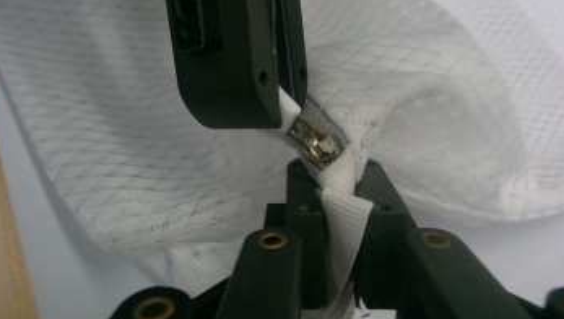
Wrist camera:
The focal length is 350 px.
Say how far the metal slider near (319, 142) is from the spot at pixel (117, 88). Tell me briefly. Looks like 0.102 m.
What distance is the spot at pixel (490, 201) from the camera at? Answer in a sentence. The depth is 0.146 m.
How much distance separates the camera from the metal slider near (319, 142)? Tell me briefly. About 0.086 m from the camera.
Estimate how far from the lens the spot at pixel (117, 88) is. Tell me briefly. Approximately 0.149 m.
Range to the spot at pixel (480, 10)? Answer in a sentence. The camera is 0.207 m from the spot at pixel (480, 10).
